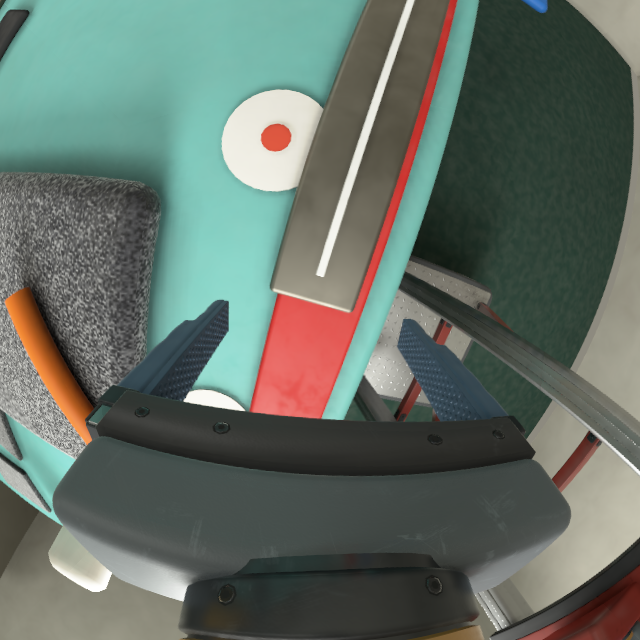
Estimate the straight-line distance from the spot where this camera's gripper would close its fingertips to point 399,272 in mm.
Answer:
132

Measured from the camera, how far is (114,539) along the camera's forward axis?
0.033 metres

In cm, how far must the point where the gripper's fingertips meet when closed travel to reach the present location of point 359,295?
9.3

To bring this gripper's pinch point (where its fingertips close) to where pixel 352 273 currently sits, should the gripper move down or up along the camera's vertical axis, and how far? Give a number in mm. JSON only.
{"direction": "up", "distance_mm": 49}

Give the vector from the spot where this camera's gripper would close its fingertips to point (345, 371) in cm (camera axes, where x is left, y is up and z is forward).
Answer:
(-3.3, -5.7, 12.2)

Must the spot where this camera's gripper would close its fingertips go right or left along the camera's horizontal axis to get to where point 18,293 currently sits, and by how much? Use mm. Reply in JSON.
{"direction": "left", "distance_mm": 334}

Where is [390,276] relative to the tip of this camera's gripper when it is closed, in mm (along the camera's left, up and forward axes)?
(-77, 49, 83)

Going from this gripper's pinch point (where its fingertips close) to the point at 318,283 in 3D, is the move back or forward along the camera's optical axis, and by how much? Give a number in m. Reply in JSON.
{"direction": "forward", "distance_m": 0.069}

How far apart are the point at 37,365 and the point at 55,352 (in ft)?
0.096

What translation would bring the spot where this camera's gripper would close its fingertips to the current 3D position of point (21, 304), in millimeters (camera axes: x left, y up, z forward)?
(330, 21, -14)

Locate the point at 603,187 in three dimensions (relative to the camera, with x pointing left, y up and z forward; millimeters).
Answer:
(-1593, 744, 910)

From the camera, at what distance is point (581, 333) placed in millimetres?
1219

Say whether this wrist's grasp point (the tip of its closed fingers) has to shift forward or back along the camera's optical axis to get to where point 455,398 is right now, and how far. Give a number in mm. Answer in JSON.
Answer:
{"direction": "back", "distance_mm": 86}

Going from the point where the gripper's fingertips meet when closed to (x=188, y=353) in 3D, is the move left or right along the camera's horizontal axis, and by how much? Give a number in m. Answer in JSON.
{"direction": "left", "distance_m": 0.061}

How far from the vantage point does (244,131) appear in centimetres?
23.1

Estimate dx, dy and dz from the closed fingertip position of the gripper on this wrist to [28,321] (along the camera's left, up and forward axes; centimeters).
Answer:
(32.3, 0.2, -0.7)

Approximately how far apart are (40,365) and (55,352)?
26mm

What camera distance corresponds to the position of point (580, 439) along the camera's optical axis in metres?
1.125

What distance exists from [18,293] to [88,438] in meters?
0.191

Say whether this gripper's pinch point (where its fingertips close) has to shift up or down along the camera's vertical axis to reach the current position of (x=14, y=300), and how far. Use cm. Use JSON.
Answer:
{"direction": "up", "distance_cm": 2.5}
